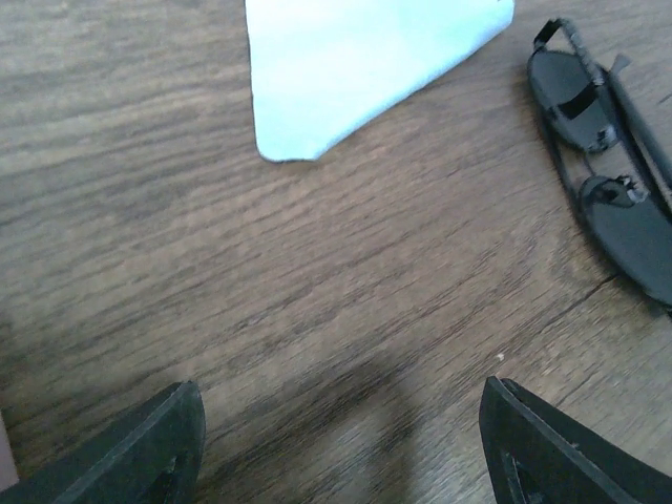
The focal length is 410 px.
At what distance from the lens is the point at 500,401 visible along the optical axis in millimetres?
82

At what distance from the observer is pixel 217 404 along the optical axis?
0.104 m

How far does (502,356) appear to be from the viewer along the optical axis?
0.129 metres

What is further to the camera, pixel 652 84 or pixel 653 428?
pixel 652 84

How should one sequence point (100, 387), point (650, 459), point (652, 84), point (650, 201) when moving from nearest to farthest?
point (100, 387), point (650, 459), point (650, 201), point (652, 84)

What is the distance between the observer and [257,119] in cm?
14.6

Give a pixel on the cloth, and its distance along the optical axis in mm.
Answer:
(356, 63), 171 mm

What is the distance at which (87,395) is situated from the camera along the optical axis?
9.8 cm

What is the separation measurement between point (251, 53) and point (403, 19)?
8.0 centimetres

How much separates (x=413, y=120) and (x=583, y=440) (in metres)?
0.132

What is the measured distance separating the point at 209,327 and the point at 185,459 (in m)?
0.037

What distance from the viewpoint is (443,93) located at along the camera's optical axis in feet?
0.582

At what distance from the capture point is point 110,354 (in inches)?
4.06

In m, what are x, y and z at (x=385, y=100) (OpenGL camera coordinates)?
(0.018, 0.062, -0.163)

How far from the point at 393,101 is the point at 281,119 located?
0.155 feet

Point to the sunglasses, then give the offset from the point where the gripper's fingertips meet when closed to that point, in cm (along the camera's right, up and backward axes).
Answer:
[608,168], offset (11.9, 7.3, -8.6)

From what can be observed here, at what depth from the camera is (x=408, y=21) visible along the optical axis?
0.635ft

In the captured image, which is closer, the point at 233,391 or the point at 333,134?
the point at 233,391

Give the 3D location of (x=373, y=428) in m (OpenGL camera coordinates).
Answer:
(0.009, -0.047, -0.110)
